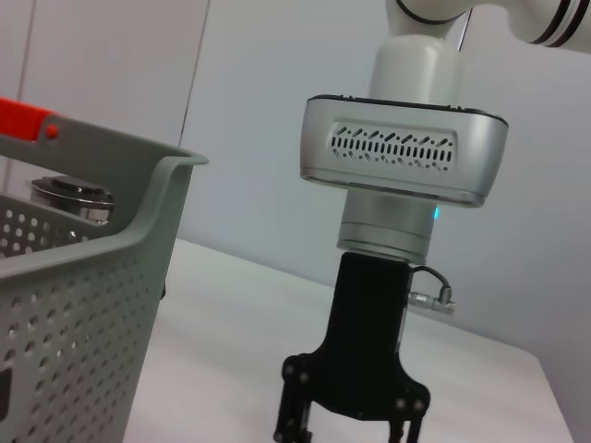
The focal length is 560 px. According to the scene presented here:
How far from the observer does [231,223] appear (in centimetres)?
92.4

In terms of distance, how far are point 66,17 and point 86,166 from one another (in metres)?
0.30

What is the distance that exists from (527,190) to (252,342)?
0.46 m

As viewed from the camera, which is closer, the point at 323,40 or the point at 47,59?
the point at 47,59

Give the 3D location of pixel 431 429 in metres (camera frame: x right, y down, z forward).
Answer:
(0.125, 0.180, 0.499)

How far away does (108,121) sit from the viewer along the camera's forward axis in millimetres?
712

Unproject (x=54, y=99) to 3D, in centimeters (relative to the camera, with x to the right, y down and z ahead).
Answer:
(-24.9, -13.3, 60.0)

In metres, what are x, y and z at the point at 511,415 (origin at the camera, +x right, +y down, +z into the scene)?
(0.223, 0.192, 0.571)

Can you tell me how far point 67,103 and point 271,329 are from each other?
13.25 inches

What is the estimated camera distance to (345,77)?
2.792 ft

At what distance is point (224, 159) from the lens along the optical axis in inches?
36.07

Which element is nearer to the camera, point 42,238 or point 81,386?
point 81,386

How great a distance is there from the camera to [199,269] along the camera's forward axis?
2.612ft

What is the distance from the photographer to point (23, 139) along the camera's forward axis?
14.93 inches

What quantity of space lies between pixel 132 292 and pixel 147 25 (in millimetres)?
553

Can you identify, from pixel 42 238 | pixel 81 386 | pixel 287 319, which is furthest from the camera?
pixel 287 319

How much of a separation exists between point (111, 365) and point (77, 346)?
42 millimetres

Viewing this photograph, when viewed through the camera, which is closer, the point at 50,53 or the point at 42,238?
the point at 42,238

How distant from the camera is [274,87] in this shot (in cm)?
88.2

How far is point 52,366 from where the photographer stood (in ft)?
0.76

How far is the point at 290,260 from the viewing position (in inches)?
35.56

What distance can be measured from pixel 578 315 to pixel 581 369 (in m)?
0.08

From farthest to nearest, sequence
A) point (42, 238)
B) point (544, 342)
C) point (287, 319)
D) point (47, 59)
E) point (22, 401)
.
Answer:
point (544, 342) → point (287, 319) → point (47, 59) → point (42, 238) → point (22, 401)
